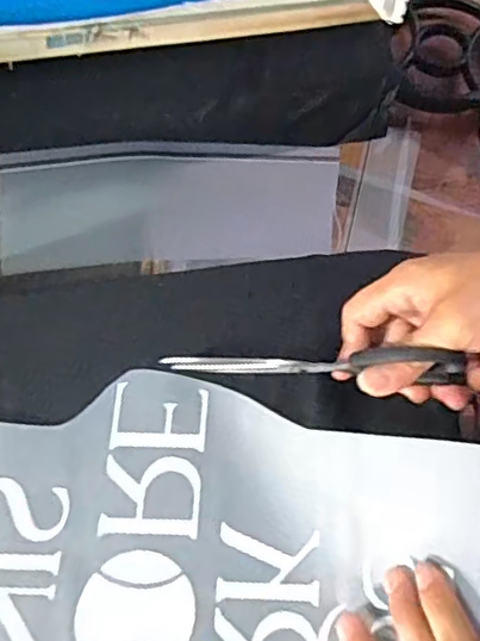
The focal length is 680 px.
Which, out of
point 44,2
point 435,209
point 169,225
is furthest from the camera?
point 435,209

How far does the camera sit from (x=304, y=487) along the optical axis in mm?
421

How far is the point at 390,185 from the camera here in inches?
56.68

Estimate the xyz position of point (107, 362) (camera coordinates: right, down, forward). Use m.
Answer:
(-0.084, 0.024, 0.462)

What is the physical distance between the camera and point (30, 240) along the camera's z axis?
582mm

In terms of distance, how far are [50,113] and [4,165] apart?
5.9cm

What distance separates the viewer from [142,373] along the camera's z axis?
0.456 m

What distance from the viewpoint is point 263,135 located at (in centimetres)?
59.4

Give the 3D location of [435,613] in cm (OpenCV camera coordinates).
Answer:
(9.6, 13.8, 34.6)

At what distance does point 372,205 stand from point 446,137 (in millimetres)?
246

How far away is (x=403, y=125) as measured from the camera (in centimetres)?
147.2

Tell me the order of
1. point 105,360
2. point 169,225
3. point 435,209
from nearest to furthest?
1. point 105,360
2. point 169,225
3. point 435,209

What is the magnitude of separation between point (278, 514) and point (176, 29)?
30.7cm

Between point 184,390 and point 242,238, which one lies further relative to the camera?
point 242,238

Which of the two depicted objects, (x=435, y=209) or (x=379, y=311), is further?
(x=435, y=209)

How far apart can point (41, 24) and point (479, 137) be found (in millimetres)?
1261

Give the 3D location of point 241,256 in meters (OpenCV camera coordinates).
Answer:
(0.002, -0.060, 0.618)

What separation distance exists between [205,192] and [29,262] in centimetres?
15.8

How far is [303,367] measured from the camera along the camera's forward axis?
41.7 centimetres

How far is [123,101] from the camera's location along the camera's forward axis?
563 millimetres

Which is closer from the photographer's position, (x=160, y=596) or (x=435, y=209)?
(x=160, y=596)

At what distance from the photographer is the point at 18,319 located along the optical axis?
18.98 inches

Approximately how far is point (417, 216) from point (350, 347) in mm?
1093
